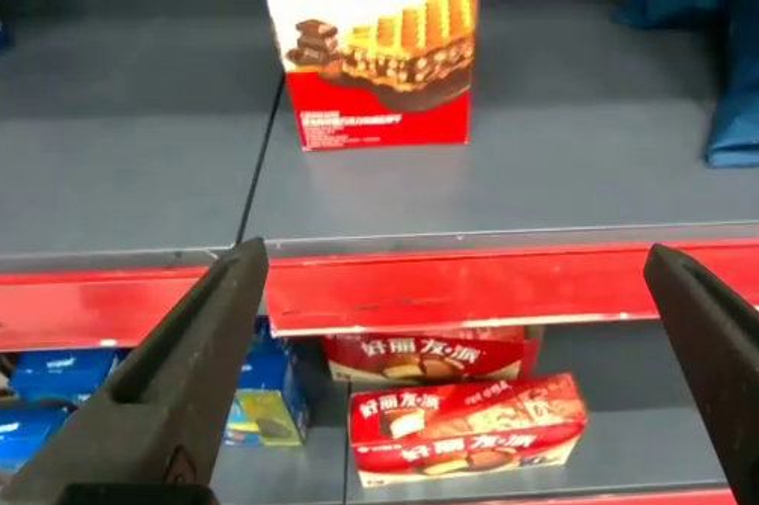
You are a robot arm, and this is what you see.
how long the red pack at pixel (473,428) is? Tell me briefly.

The overall length of the red pack at pixel (473,428) works out to 239 mm.

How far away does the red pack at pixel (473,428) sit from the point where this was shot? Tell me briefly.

The camera is separated from the red pack at pixel (473,428) by 492 mm.

